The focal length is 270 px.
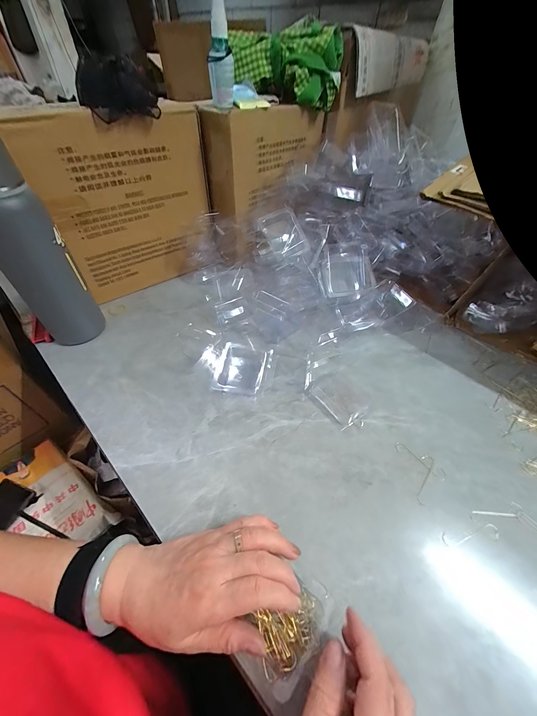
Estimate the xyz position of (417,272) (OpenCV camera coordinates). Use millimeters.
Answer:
(337, -192, 602)

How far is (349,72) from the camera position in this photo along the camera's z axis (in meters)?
0.523

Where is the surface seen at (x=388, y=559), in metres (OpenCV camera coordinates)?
(0.120, 0.201, 0.266)

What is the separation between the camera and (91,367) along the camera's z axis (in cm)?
41.0

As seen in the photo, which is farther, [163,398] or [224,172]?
[224,172]

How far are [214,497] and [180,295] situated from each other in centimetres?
39.8

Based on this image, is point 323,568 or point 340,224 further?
point 340,224

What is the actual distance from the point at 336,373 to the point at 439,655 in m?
0.304

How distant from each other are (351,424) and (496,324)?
1.131 ft

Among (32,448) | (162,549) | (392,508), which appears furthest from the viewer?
(32,448)

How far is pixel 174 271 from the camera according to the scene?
582 millimetres

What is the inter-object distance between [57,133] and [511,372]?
2.499ft

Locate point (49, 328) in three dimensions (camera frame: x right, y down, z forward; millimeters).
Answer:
(-364, -49, 443)

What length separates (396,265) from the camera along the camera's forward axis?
1.982 ft

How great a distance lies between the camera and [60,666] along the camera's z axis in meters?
0.176

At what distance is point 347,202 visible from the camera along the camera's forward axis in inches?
23.30

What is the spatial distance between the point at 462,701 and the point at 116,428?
0.418 m

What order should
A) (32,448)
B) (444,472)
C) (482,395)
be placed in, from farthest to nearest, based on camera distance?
(32,448)
(482,395)
(444,472)

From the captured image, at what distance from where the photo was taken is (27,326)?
1.561ft

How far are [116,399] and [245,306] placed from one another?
27.5 cm

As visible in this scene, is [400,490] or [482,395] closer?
[400,490]

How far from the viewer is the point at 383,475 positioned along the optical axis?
320 millimetres

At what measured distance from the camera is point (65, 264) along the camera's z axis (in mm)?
381
